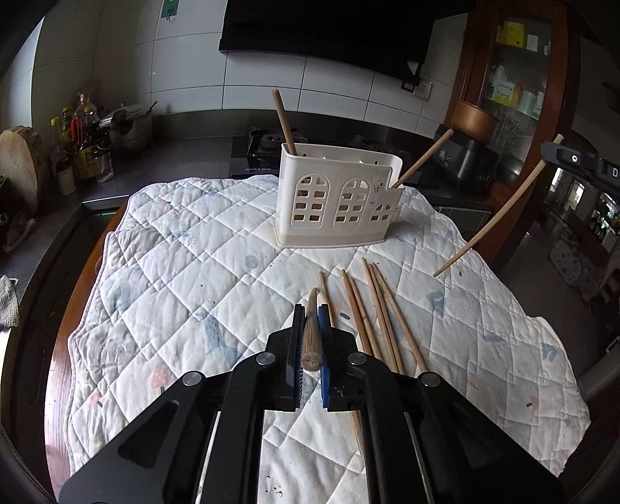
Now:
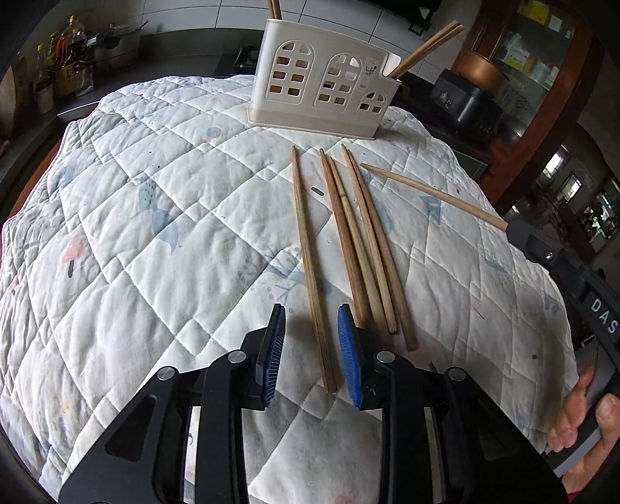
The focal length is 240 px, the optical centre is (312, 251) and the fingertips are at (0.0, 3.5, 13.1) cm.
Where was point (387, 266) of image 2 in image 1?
[399, 369]
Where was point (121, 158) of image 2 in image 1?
[175, 288]
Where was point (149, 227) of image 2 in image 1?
[225, 362]
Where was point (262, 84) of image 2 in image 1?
[287, 214]
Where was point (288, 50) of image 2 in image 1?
[306, 183]
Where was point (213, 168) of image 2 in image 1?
[261, 304]
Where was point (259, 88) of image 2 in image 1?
[285, 217]
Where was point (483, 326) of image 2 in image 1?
[477, 395]
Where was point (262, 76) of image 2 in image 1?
[285, 207]
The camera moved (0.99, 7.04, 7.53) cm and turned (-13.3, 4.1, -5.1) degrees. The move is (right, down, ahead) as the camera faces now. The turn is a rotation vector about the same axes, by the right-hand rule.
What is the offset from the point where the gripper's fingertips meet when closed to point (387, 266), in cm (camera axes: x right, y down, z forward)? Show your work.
In image 1: (399, 369)
Lens distortion: too large to triangulate
Depth by eye ≈ 18.3 cm
Right of the camera ≈ 5.9 cm
Down from the camera ≈ 1.2 cm
Offset = (right, down, depth) − fingertips = (5.9, 1.2, 18.3) − (0.0, 3.5, 13.1) = (5.9, -2.3, 5.2) cm
Would the fingertips close on that exact spot? no
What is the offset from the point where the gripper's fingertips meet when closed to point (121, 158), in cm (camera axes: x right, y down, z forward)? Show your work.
In image 1: (175, 288)
Lens distortion: too large to triangulate
Depth by eye ≈ 18.1 cm
Right of the camera ≈ -20.5 cm
Down from the camera ≈ -10.0 cm
Offset = (right, down, depth) − fingertips = (-20.5, -10.0, 18.1) − (0.0, 3.5, 13.1) = (-20.5, -13.5, 5.0) cm
Would the fingertips close on that exact spot? no
